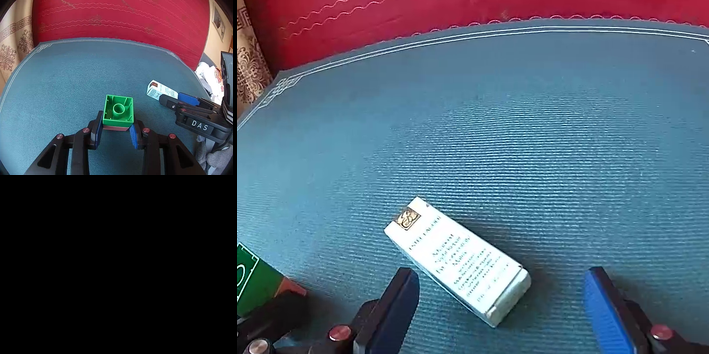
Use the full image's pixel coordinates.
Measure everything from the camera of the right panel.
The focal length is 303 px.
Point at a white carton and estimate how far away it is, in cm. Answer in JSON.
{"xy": [456, 259], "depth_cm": 11.5}
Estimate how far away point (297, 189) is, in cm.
19.6
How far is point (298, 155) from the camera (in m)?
0.23
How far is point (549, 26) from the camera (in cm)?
32.3
